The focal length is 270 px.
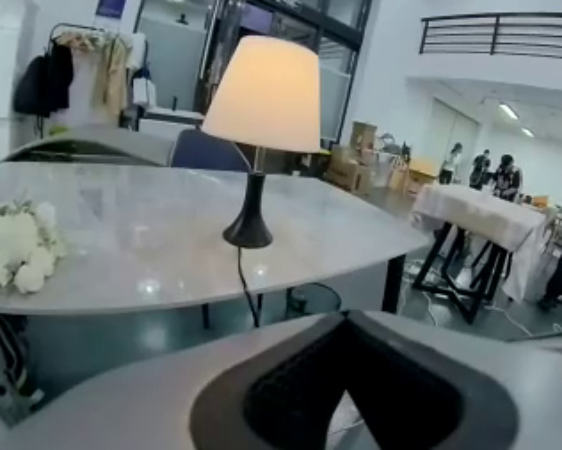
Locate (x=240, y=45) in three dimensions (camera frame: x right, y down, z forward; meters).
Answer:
(-0.075, -0.284, 0.379)

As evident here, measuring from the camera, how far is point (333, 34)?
3.581 m

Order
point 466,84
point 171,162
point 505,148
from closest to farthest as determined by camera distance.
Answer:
point 171,162 → point 466,84 → point 505,148

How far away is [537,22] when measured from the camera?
7.066 ft

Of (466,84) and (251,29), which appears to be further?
(466,84)

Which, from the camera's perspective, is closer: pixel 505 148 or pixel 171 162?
pixel 171 162

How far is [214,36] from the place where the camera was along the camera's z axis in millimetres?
3005

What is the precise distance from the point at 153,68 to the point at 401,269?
357.0 centimetres

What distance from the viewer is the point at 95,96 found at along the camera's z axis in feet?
8.135

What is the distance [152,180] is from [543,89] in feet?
15.581

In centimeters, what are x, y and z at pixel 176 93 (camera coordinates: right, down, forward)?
(-139.0, -162.6, 317.4)

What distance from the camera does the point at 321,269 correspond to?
476 mm

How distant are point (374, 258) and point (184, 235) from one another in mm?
376

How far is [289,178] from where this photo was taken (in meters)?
1.061

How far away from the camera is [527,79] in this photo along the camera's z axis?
2517mm

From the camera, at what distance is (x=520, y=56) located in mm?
2518

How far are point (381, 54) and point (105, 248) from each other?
4.793 meters

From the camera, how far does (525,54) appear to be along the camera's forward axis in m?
2.447

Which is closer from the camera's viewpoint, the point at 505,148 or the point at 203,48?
the point at 203,48

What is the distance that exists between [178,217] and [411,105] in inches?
203.84

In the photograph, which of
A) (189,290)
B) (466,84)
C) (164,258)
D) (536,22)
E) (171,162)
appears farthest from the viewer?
(466,84)

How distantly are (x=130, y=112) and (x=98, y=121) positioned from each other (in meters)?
0.361

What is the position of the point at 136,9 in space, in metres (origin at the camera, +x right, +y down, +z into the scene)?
(-1.732, -2.258, 2.318)
